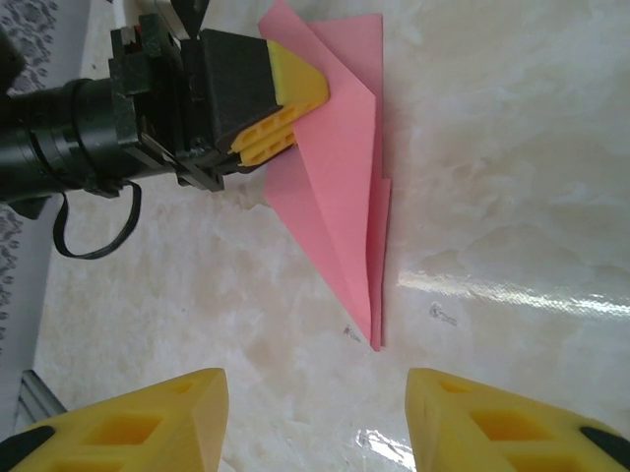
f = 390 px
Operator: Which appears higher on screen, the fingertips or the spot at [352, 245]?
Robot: the spot at [352, 245]
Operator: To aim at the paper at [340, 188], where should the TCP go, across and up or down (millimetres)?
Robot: right by 12 and up by 10
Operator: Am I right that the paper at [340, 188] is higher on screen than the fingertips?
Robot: yes
